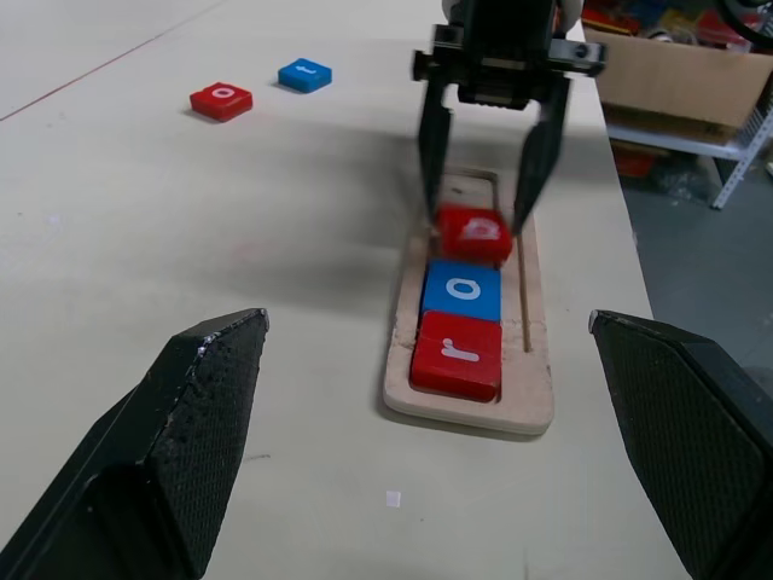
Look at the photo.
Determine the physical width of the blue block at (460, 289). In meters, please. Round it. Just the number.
0.03
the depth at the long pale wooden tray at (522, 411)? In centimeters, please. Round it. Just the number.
16
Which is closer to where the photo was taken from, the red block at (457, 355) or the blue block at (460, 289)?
red block
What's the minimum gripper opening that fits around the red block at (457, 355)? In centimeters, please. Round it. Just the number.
3
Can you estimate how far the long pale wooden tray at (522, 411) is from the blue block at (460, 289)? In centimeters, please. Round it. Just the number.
6
